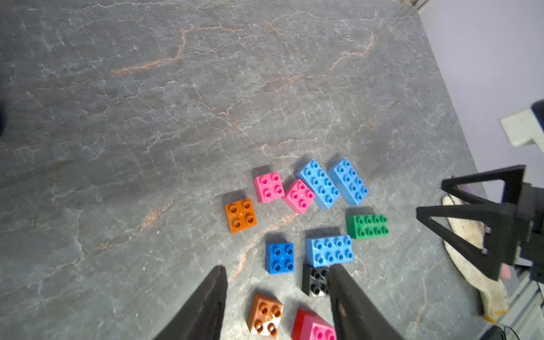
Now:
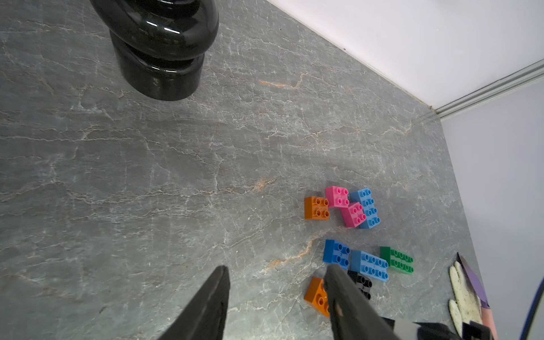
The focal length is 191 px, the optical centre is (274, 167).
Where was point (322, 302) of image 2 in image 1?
[262, 327]
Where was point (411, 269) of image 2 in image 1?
[385, 230]
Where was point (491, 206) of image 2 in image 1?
[491, 105]
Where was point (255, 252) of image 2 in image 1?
[164, 303]
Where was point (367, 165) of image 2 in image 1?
[313, 122]
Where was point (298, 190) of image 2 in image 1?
[212, 200]
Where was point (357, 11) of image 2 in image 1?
out of view
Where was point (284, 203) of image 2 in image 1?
[194, 226]
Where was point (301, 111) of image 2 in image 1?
[194, 89]
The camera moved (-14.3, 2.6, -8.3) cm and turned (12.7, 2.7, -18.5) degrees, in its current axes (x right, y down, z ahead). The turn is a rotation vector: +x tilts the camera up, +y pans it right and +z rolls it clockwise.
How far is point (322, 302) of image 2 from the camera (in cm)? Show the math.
Same point in image 1: (262, 327)
Lens distortion: small, but non-square pixels can throw off triangulation
Depth ≈ 24.9 cm
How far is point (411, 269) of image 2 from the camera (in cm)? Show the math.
Same point in image 1: (385, 230)
Lens distortion: small, but non-square pixels can throw off triangulation
Depth ≈ 35.4 cm
